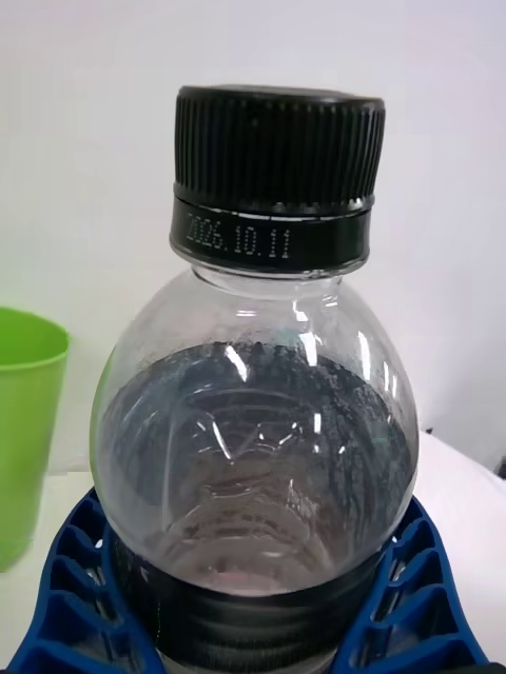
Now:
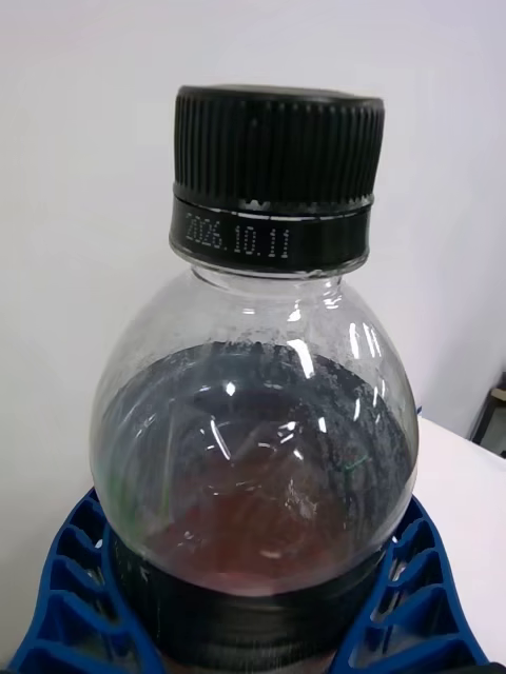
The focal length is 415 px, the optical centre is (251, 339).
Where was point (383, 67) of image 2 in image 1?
[410, 161]
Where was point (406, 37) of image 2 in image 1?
[427, 146]
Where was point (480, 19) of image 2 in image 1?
[483, 141]
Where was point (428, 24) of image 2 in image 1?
[443, 140]
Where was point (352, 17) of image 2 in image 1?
[391, 133]
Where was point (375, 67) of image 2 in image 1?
[405, 160]
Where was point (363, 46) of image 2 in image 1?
[397, 148]
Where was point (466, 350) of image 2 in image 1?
[481, 393]
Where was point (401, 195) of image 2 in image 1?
[420, 242]
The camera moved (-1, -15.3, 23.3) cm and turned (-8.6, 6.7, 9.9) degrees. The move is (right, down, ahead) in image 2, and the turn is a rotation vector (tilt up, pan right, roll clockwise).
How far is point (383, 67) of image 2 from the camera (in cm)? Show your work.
Same point in image 1: (410, 161)
Lens distortion: small
Without the rotation = (410, 161) rotated by (8.6, -6.7, -9.9) degrees = (328, 67)
Parallax in x = 328 - 383 = -55 px
Pixels from centre = 328 - 251 = 77 px
Depth = (focal length * move right - pixels from centre * move ahead) / parallax = (415 * (-1) - 77 * 23.3) / (-55) = (-415 - 1794.1) / (-55) = -2209.1 / (-55) = 40.2 cm
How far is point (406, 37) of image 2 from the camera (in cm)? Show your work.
Same point in image 1: (427, 146)
Lens distortion: small
Without the rotation = (427, 146) rotated by (8.6, -6.7, -9.9) degrees = (343, 48)
Parallax in x = 343 - 406 = -63 px
Pixels from centre = 343 - 251 = 92 px
Depth = (focal length * move right - pixels from centre * move ahead) / parallax = (415 * (-1) - 92 * 23.3) / (-63) = (-415 - 2143.6) / (-63) = -2558.6 / (-63) = 40.6 cm
